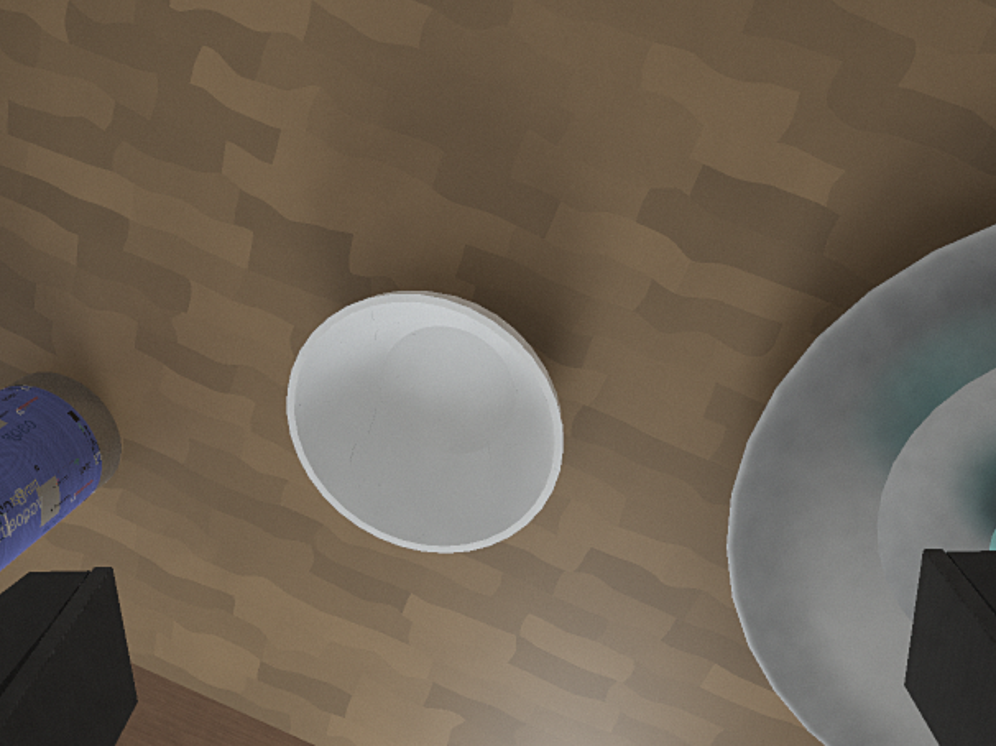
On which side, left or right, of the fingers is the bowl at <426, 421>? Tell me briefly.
Left, as far as I can tell.
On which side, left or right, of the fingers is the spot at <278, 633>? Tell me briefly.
Left, as far as I can tell.
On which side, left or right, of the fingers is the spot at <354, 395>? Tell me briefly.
Left, as far as I can tell.
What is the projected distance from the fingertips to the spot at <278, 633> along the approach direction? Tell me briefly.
Approximately 30.4 cm.
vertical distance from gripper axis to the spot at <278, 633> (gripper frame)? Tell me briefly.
The spot at <278, 633> is 22.2 cm down.
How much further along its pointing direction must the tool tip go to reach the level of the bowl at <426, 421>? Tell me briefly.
Looks like 27.6 cm.
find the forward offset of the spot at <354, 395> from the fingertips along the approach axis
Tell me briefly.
The spot at <354, 395>: 27.5 cm.
